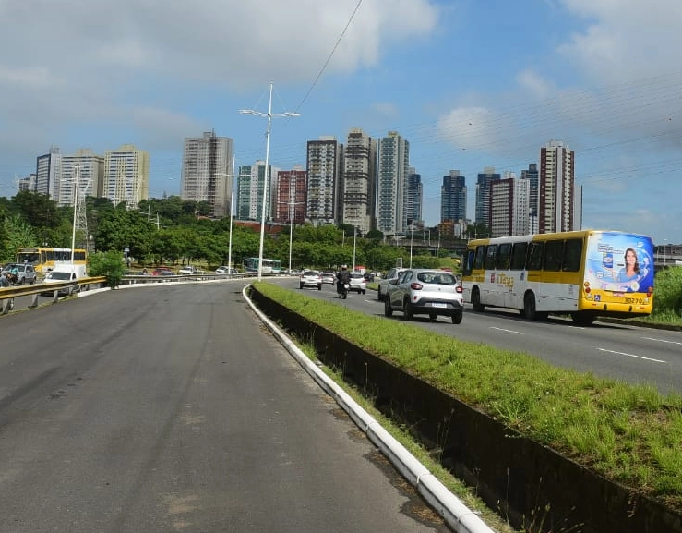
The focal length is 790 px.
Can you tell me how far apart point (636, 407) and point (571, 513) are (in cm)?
157

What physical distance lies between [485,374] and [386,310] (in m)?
20.6

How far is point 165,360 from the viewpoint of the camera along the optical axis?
15.2 metres

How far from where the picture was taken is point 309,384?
13042mm

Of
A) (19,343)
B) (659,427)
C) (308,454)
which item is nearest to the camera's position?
(659,427)

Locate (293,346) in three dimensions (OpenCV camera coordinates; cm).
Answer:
(-108, 182, 1808)

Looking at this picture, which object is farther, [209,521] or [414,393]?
[414,393]

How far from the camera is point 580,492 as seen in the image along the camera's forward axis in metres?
5.02

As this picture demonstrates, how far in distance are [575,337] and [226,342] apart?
988cm

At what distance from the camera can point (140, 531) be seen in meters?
5.49

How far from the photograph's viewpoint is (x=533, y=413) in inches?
249

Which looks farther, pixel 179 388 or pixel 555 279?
pixel 555 279

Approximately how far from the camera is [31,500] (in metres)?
6.11

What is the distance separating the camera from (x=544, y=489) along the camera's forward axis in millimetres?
5473

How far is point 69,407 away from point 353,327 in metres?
6.23

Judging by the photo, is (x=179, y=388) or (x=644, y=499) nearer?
(x=644, y=499)

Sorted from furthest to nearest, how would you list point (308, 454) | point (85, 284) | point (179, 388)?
point (85, 284), point (179, 388), point (308, 454)

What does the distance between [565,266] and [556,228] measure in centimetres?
5158

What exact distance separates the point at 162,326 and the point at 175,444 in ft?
52.1

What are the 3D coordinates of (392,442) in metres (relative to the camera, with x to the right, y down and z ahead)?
(0.52, 1.79, 8.20)

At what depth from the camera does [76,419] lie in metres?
9.25

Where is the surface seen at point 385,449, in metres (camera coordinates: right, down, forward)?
(0.45, 1.87, 8.27)

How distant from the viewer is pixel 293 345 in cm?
1854
